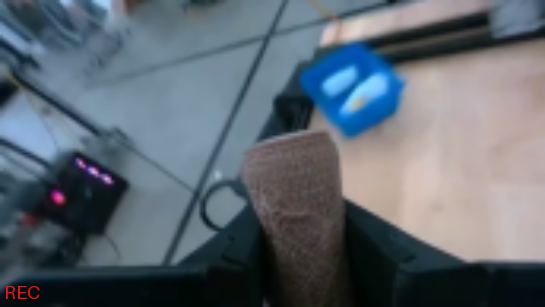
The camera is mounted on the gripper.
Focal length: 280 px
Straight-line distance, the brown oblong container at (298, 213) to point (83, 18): 5.83 m.
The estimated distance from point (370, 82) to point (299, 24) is 2.38 m.
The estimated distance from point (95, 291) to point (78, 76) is 5.71 m.
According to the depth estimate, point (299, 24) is 2.51 m from the camera.
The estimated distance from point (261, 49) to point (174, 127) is 1.07 m.
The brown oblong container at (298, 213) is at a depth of 0.08 m.
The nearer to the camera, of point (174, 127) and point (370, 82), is point (370, 82).
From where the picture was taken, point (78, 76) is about 4.54 m away.
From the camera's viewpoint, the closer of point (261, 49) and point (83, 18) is point (261, 49).
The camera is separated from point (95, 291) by 0.03 m.
